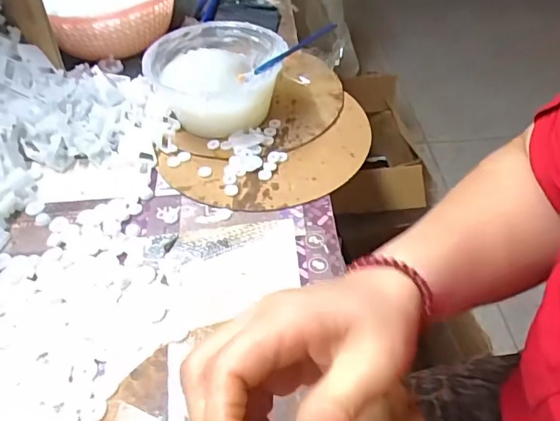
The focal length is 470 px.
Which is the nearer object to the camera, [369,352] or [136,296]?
[369,352]

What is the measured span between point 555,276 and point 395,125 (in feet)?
4.09

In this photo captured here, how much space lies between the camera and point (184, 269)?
0.40 m

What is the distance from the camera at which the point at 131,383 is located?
1.088 feet

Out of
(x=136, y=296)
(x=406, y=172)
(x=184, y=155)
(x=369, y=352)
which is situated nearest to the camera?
(x=369, y=352)

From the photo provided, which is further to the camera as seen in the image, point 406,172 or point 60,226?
point 406,172

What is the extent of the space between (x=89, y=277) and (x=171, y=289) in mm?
70

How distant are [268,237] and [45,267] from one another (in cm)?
19.2

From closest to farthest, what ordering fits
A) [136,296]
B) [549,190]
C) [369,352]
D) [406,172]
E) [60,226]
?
[369,352] → [549,190] → [136,296] → [60,226] → [406,172]

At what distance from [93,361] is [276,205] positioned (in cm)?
20.2

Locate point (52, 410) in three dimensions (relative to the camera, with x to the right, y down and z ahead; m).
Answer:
(-0.155, 0.136, 0.319)

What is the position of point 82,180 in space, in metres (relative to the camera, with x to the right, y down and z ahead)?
(-0.202, -0.030, 0.478)

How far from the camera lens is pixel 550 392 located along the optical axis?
0.23m

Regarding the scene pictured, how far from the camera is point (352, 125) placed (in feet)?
1.74

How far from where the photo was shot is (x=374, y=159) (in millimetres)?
1530

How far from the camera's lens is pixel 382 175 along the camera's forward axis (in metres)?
1.25

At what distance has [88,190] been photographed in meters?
0.47

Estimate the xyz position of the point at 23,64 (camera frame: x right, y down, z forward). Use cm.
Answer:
(-27.4, -15.6, 50.2)

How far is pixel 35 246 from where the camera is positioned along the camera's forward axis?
0.42 m

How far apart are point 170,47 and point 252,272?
0.947ft

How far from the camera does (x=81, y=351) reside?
34.9cm

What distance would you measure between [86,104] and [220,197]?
194mm

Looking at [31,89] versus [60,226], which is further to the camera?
[31,89]
